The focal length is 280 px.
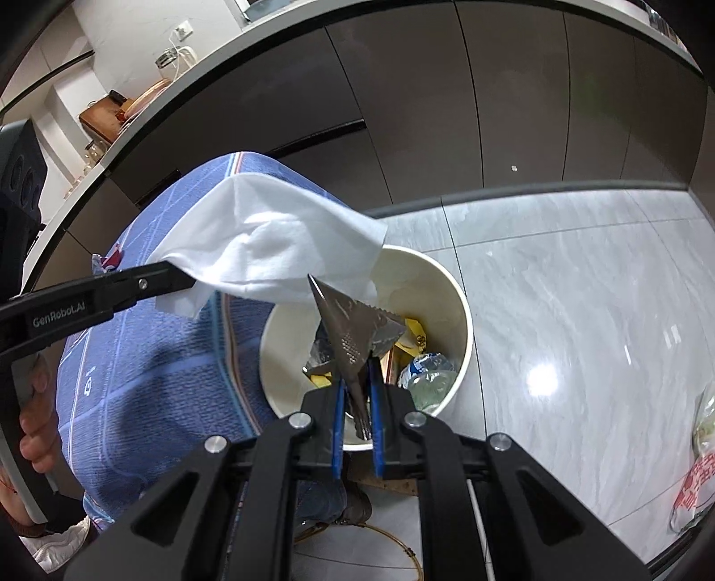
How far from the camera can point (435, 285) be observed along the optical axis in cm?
25.9

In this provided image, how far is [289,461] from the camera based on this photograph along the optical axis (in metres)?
0.064

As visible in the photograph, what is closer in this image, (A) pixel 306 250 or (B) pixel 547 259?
(A) pixel 306 250

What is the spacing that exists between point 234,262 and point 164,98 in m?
0.897

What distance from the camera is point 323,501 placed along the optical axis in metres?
0.350

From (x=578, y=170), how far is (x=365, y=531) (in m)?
1.307

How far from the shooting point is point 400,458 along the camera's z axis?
0.218 ft

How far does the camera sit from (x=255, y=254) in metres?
0.140

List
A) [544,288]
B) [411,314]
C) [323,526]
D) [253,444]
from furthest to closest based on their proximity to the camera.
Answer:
[544,288] > [323,526] > [411,314] > [253,444]

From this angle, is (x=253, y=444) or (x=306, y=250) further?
(x=306, y=250)

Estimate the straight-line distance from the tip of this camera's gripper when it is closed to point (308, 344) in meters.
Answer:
0.204

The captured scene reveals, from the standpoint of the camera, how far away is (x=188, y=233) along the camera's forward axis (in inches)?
5.08

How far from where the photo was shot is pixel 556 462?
42.1 centimetres

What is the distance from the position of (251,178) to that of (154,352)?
14.7 cm

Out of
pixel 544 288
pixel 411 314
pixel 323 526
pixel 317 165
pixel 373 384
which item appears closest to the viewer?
pixel 373 384

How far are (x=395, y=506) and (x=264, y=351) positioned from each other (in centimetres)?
52.5

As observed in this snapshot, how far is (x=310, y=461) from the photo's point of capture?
67 millimetres

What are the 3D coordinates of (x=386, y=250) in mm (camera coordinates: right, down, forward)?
(28, -47, 269)

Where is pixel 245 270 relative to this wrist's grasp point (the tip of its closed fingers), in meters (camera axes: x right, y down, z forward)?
(-0.062, -0.051, 0.010)

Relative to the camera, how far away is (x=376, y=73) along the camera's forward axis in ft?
1.773

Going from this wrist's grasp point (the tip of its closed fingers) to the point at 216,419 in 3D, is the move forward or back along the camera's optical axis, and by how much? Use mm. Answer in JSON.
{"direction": "forward", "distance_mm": 37}

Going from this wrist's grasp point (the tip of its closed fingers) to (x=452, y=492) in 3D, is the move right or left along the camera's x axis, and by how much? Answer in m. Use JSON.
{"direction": "right", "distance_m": 0.021}

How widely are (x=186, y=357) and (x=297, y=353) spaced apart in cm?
15.6

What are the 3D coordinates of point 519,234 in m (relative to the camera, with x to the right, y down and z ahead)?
(0.524, -0.203, 0.767)

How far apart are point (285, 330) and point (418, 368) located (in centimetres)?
17.5

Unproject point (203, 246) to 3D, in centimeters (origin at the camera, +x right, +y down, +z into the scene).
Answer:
(-8.5, -2.8, 13.3)

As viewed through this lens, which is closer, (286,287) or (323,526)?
(286,287)
